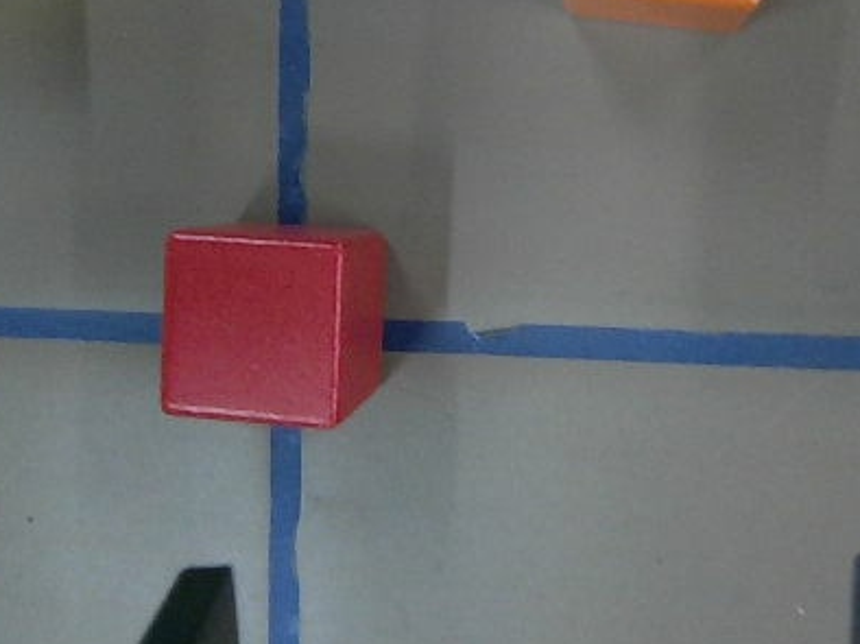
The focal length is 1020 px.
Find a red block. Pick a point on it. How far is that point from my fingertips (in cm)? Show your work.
Where the fingertips would meet: at (537, 584), depth ≈ 16.0 cm
Red block: at (276, 306), depth ≈ 26.4 cm
Ahead = object depth − fingertip depth = 26.4 − 16.0 = 10.4 cm
Right of the fingertips ≈ -6.0 cm
Down from the fingertips ≈ -3.5 cm
Total distance = √(ahead² + right² + down²) = √(10.4² + (-6.0)² + (-3.5)²) = 12.5 cm
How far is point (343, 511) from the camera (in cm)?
31.5
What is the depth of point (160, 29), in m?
0.32
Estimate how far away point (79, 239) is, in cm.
32.4
